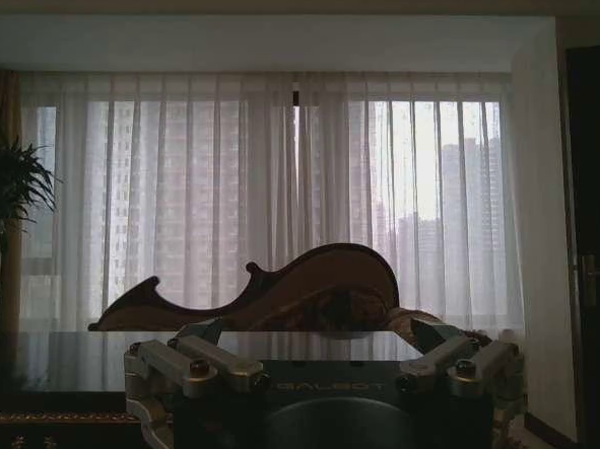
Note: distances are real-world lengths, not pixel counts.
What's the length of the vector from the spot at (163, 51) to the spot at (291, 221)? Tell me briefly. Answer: Best guess: 1.34m.
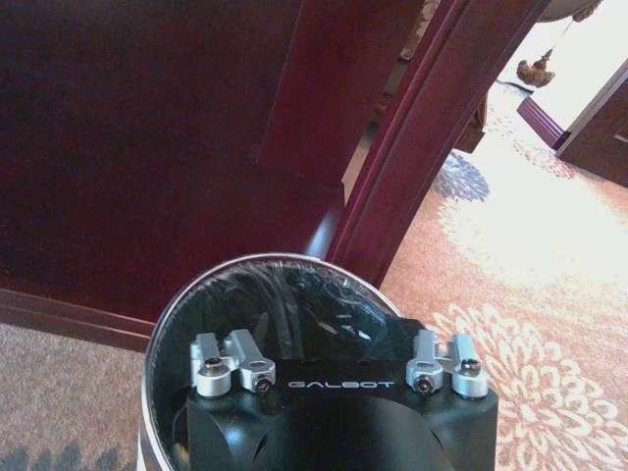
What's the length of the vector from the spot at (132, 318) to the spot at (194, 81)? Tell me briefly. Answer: Best guess: 0.44m.
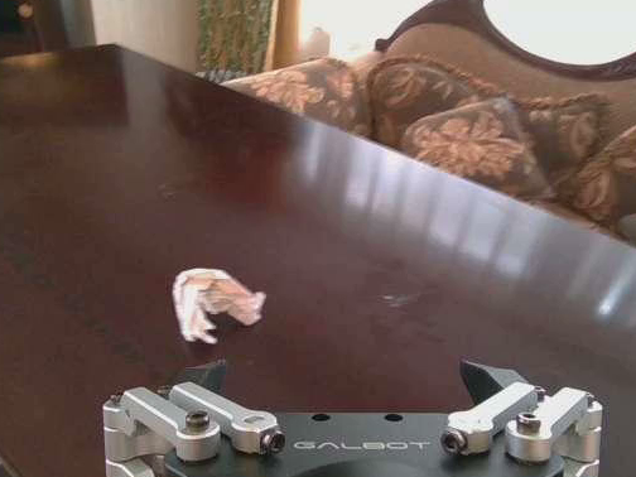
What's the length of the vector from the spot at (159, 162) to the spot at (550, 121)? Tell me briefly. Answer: Best guess: 1.21m.
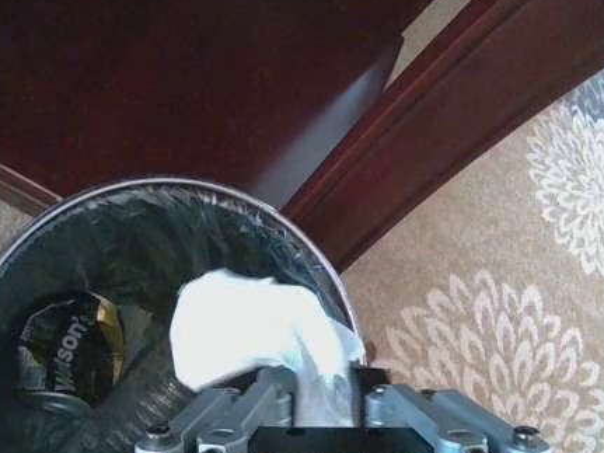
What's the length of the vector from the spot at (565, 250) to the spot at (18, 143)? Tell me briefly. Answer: Best guess: 0.77m.
